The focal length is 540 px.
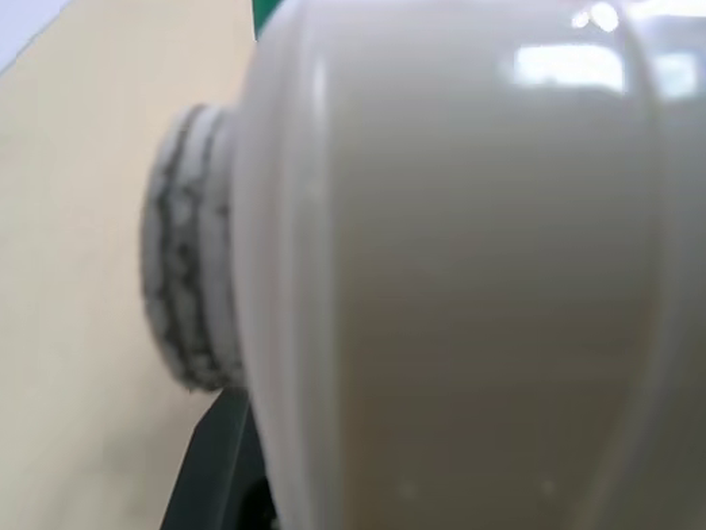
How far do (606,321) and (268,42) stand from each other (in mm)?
35

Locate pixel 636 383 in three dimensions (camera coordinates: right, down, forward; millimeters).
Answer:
(21, 9, 39)

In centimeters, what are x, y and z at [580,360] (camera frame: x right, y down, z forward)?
(1.7, 0.7, 3.9)

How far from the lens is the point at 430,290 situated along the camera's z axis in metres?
0.038

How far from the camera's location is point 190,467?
6.5 cm

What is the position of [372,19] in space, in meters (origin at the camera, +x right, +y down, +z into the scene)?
(0.002, -0.019, 0.043)

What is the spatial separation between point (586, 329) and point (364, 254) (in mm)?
17

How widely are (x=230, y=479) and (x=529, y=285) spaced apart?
0.044 metres

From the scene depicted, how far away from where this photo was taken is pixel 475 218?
37 mm

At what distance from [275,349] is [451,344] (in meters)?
0.014

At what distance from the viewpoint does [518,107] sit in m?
0.038

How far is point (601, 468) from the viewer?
0.138 ft

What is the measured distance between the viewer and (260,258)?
0.042m

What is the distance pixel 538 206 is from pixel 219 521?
0.161 feet

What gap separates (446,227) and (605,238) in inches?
0.43

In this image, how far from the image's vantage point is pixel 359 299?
0.125 feet

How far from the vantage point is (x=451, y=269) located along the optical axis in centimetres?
3.8

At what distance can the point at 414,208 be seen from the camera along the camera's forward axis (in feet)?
0.124
